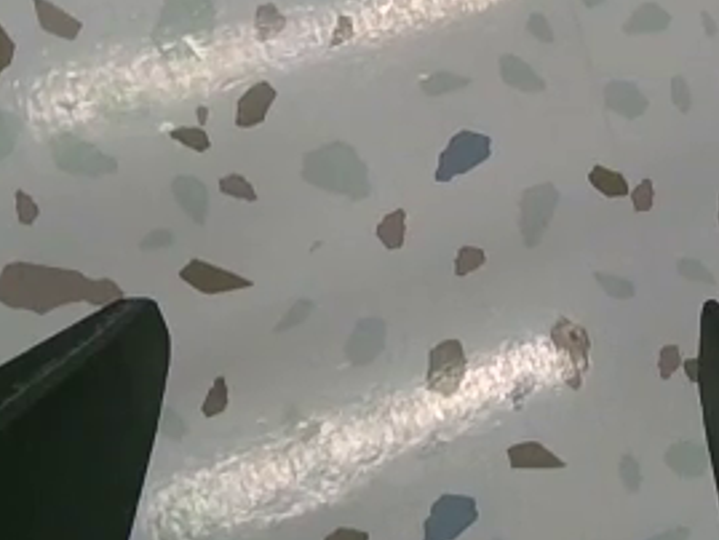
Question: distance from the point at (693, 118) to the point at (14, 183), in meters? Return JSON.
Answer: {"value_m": 0.199}

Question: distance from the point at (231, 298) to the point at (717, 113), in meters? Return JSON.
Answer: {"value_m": 0.162}

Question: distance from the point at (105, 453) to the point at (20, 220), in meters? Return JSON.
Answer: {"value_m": 0.152}

